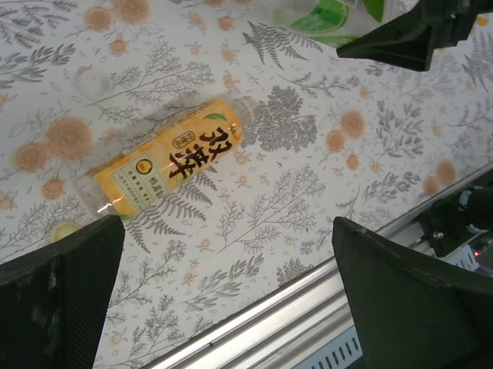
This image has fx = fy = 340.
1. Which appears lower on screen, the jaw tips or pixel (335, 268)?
Pixel (335, 268)
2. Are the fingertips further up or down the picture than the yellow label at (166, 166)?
Down
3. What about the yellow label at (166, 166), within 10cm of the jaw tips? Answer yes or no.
No
